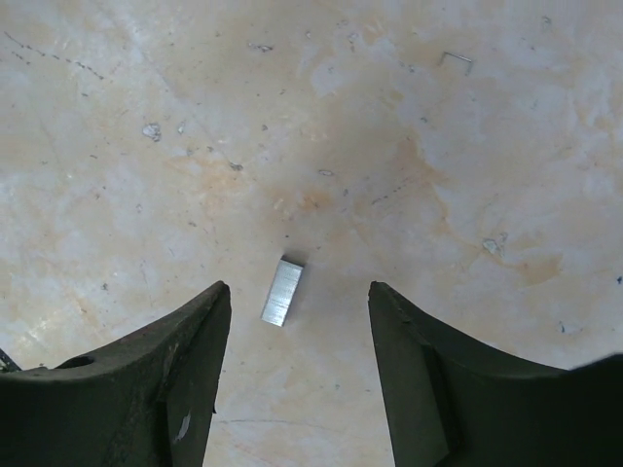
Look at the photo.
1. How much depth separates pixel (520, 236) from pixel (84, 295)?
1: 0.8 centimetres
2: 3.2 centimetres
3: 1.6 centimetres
2: 3.2 centimetres
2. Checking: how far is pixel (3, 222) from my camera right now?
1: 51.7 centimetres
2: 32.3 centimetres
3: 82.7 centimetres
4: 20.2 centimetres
4: 20.2 centimetres
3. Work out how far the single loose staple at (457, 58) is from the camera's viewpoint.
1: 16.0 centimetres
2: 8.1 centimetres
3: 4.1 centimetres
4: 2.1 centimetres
1: 16.0 centimetres
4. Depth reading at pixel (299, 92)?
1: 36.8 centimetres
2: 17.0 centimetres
2: 17.0 centimetres
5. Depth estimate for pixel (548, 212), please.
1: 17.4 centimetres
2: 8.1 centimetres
1: 17.4 centimetres
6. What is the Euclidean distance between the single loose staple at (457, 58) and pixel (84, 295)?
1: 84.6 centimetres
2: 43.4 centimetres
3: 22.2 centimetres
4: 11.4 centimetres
3: 22.2 centimetres
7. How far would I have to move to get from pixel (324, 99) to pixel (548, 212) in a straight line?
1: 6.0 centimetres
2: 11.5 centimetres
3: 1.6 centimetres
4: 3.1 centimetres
2: 11.5 centimetres
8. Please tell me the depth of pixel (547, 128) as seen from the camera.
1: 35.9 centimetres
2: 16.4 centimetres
2: 16.4 centimetres
